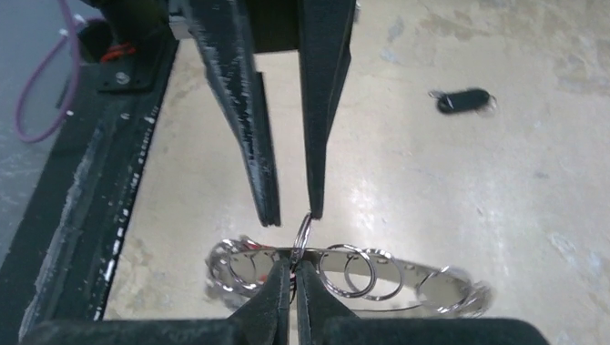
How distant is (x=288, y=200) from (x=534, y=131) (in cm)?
23.0

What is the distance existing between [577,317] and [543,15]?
0.312 metres

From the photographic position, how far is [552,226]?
311mm

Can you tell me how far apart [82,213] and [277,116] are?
0.214 meters

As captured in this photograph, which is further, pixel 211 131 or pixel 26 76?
pixel 26 76

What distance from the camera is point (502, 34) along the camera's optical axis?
16.52 inches

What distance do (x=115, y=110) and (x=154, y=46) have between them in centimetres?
9.5

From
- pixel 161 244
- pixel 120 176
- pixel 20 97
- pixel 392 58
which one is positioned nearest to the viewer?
pixel 161 244

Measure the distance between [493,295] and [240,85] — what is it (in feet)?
0.857

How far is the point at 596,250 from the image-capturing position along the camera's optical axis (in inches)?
11.69

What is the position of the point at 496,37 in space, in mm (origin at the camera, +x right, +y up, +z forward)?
(200, 140, 419)

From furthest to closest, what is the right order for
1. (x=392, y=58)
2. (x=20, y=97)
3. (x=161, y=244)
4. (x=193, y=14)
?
1. (x=20, y=97)
2. (x=392, y=58)
3. (x=161, y=244)
4. (x=193, y=14)

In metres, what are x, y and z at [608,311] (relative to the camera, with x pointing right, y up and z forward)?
(0.214, -0.098, 0.275)

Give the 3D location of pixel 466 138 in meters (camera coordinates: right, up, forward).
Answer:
(0.147, 0.030, 0.363)

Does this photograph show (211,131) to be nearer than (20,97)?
Yes

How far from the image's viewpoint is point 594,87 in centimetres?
37.1

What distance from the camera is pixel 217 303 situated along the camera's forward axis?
0.320 metres

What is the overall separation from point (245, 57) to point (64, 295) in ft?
1.067

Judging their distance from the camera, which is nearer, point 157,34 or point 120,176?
point 120,176

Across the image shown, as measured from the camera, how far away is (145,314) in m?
0.325

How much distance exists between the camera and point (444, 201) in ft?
1.101

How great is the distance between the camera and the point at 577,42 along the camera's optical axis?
400 millimetres

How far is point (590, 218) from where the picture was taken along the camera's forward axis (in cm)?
31.0
